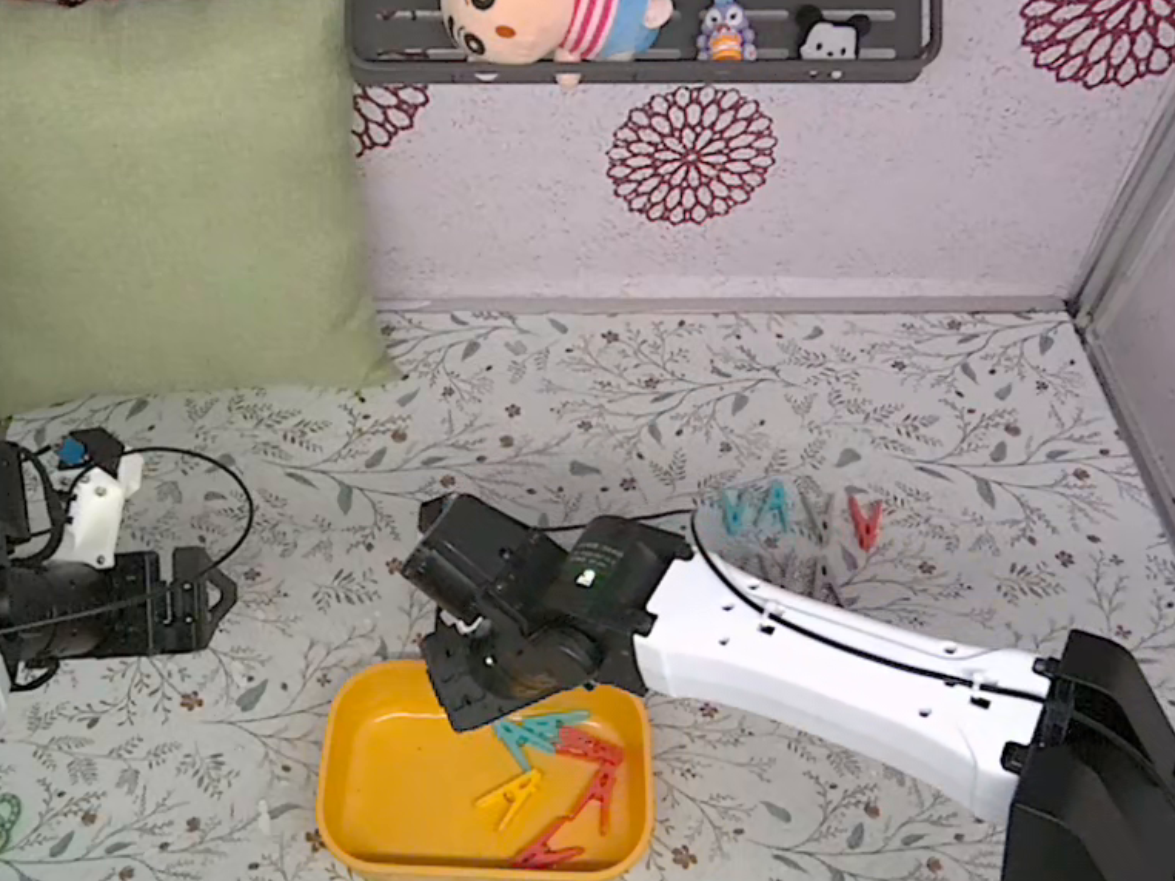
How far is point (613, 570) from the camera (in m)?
0.582
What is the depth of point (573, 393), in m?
1.174
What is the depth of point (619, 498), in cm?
109.2
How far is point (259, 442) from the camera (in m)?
1.131
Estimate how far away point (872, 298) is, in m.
1.285
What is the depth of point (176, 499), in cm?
108.6
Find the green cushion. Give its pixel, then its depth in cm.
(216, 136), 96.7 cm
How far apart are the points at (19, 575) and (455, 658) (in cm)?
26.8
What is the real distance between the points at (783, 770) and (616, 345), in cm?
47.7
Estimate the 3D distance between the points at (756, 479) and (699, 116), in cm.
35.9
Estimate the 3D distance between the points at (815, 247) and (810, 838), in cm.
63.5
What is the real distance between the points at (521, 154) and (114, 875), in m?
0.742
